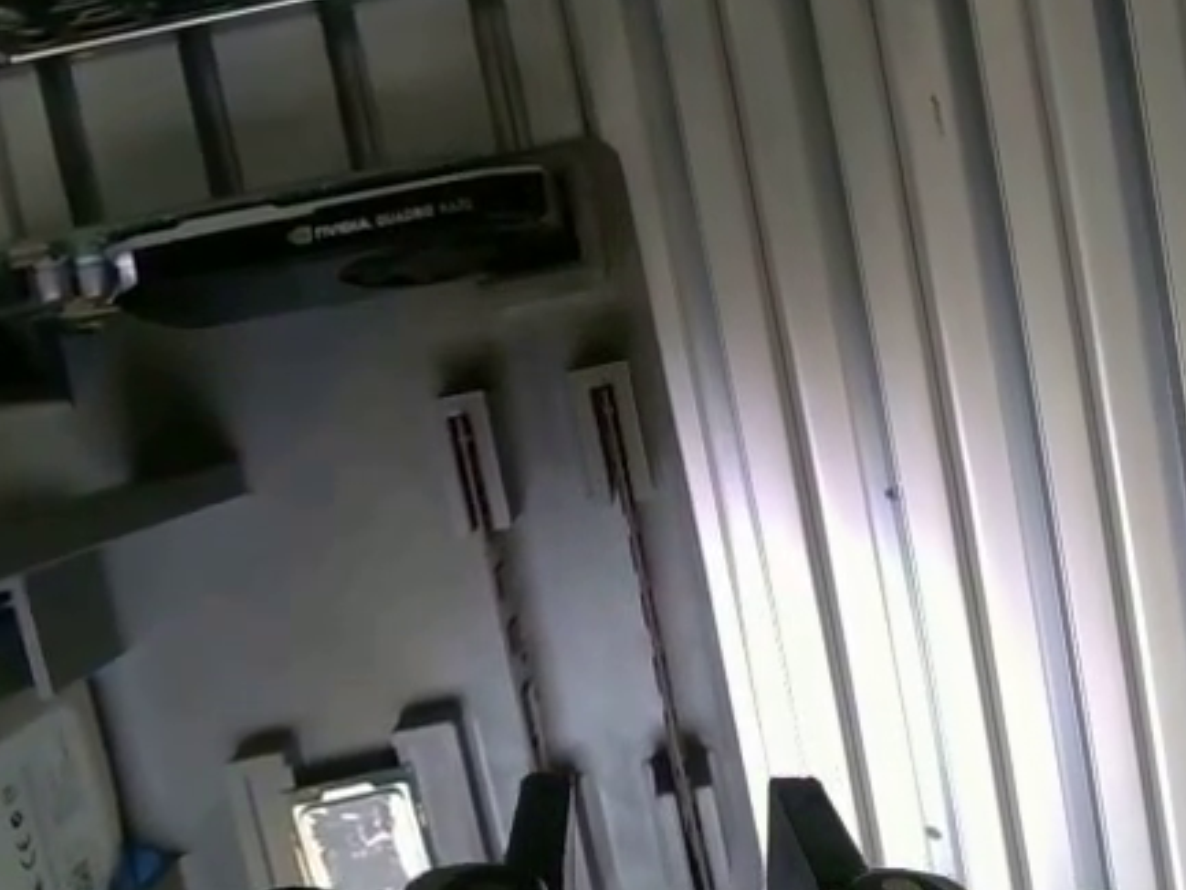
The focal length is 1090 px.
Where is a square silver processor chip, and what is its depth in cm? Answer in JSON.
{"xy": [362, 842], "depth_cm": 28.9}
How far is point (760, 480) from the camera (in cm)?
29.1
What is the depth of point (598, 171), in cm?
28.0
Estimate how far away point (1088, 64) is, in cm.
27.8
